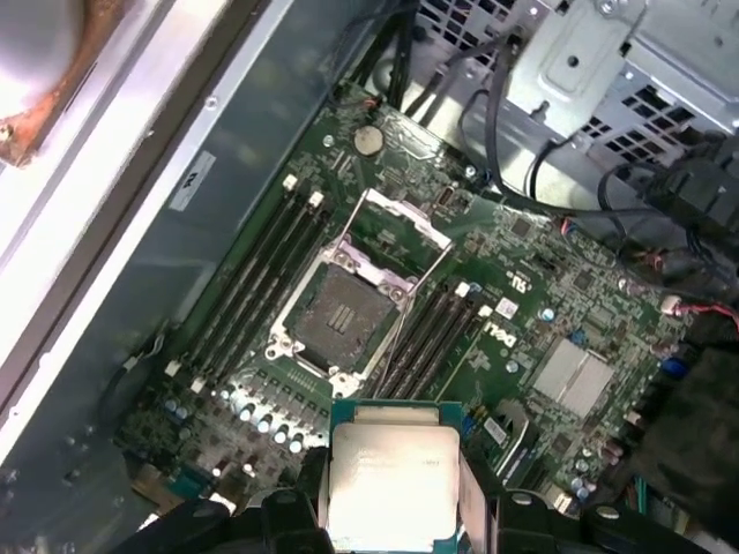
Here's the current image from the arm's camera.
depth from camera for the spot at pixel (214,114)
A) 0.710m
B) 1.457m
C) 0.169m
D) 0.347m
C)
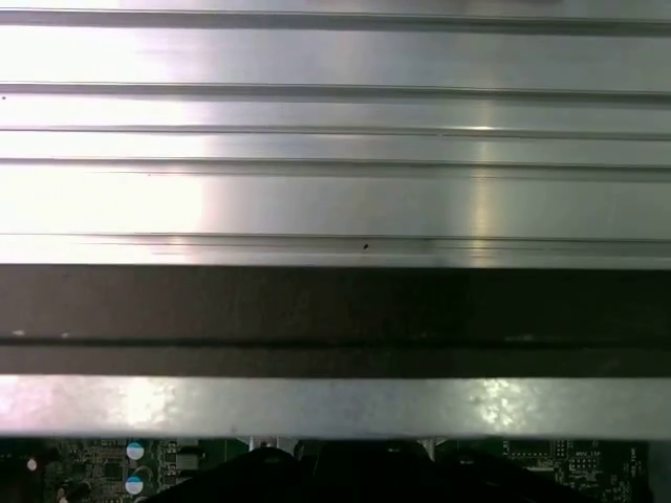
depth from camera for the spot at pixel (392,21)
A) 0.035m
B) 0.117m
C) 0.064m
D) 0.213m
D)
